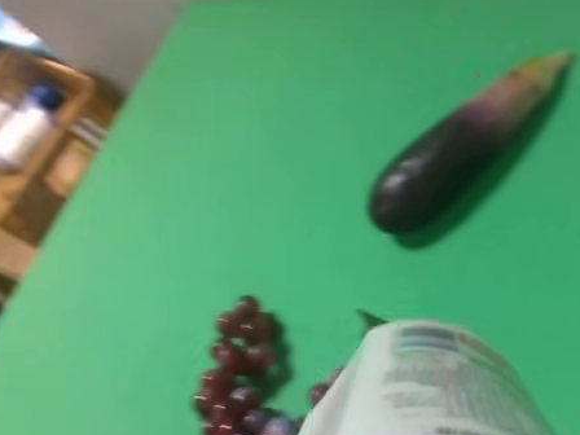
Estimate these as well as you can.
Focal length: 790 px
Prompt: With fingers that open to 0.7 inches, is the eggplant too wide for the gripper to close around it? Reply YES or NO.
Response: YES

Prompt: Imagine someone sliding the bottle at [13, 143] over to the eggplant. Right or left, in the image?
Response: right

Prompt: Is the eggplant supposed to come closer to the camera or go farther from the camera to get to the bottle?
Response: farther

